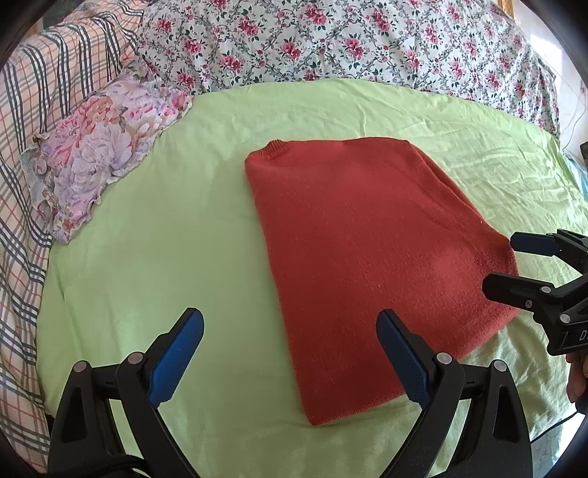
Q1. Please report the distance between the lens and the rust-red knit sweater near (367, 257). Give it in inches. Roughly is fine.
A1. 7in.

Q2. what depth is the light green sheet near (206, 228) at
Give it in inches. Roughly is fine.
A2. 10in.

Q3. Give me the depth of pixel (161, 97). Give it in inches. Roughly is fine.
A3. 16in.

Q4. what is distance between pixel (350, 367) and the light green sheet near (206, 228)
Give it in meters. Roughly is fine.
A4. 0.22m.

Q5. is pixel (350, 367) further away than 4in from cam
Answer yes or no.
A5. Yes.

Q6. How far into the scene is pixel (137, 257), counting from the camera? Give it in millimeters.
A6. 261mm.

